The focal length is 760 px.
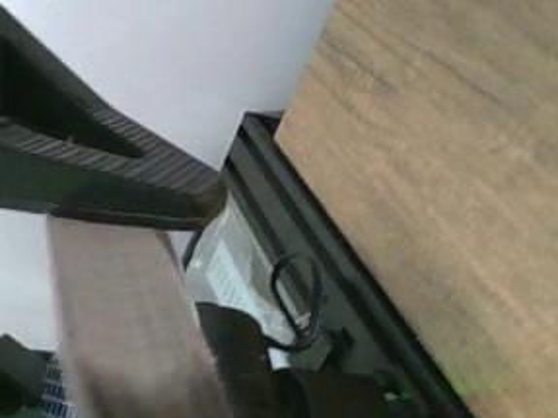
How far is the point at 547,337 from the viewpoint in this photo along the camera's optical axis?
1.108 ft

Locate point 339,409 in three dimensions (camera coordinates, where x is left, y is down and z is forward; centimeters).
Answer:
(-2.8, 9.5, 36.3)

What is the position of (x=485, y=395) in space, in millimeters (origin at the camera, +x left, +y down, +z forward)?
(-94, 86, 361)

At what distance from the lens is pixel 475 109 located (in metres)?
0.399

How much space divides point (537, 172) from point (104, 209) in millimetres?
281

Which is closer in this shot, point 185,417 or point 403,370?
point 185,417

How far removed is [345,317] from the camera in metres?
0.452

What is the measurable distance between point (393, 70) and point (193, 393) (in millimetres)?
400

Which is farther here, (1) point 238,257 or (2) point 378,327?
(1) point 238,257

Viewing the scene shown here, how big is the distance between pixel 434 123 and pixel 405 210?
50 mm

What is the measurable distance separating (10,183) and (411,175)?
33.8 cm

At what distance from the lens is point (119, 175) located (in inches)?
4.57

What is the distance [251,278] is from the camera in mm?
571

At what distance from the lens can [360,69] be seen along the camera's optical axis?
1.621 feet

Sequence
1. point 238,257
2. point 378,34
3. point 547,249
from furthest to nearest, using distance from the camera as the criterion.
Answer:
point 238,257, point 378,34, point 547,249

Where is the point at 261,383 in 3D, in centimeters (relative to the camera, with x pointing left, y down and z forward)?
(0.8, 7.6, 33.1)

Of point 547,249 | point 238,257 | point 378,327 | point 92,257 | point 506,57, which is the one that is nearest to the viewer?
point 92,257

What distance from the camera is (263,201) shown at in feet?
1.898

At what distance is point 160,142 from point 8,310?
0.593m

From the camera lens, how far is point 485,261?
1.232 ft

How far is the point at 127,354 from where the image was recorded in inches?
3.37

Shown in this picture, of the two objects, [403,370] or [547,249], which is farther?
[403,370]

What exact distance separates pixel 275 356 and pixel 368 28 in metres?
0.220
